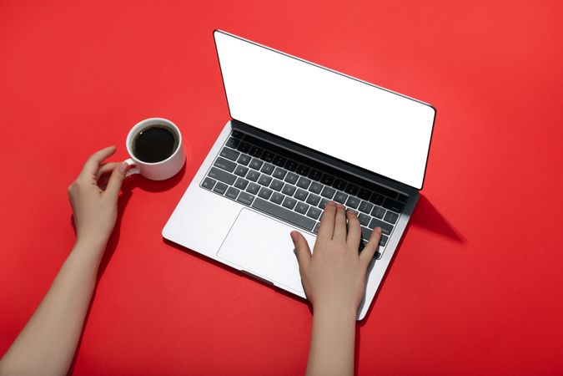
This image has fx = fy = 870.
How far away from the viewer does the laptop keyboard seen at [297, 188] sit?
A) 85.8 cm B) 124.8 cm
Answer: B)
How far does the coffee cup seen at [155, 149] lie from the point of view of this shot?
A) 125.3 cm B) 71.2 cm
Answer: A)
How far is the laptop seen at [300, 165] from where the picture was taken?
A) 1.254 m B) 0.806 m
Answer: A)
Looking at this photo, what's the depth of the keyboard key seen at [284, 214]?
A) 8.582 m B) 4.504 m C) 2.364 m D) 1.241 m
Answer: D)
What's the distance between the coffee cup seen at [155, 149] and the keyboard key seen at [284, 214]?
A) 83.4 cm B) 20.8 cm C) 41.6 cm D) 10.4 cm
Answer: B)
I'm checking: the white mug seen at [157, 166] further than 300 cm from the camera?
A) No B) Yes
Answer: A)
